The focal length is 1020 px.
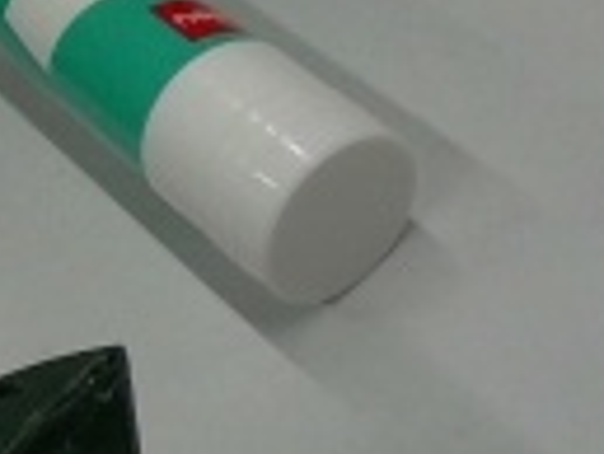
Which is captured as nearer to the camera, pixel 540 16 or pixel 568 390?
pixel 568 390

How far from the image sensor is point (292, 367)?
0.457 ft

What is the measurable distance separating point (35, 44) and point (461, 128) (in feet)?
0.199

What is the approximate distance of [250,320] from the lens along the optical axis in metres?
0.145

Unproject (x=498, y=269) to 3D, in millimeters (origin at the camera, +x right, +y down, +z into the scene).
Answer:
(27, 6, 139)

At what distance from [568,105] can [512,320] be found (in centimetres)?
3.8

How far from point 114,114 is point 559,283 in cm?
6.3

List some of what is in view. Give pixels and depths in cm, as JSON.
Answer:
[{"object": "glue stick", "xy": [147, 67], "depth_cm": 14.2}]

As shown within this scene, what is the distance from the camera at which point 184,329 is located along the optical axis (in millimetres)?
147

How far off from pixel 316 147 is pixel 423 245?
2.6 cm

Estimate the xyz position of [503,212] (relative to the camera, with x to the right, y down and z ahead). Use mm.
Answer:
(29, -2, 144)

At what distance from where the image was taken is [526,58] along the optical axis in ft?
0.521

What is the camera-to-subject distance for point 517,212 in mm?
143

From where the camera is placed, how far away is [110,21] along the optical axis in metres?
0.148

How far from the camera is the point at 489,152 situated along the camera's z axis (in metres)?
0.150

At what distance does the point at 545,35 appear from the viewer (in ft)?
0.527
